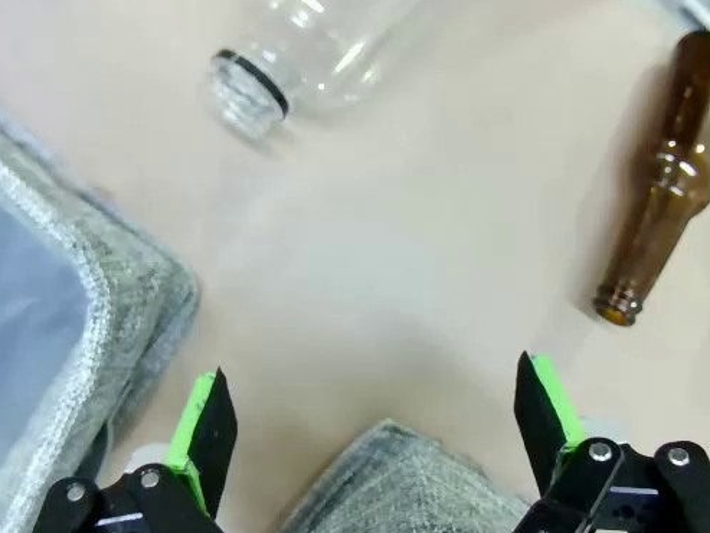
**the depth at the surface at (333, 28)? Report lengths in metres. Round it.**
Approximately 0.26 metres.

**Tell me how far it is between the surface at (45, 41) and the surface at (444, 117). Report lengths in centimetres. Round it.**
Approximately 23 centimetres.

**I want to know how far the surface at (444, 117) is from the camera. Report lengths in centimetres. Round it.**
Approximately 26 centimetres.

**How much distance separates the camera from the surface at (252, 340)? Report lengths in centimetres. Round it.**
Approximately 24 centimetres.

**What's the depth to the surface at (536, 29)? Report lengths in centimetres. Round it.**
Approximately 28 centimetres.

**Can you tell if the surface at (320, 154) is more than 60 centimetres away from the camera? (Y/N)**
N.

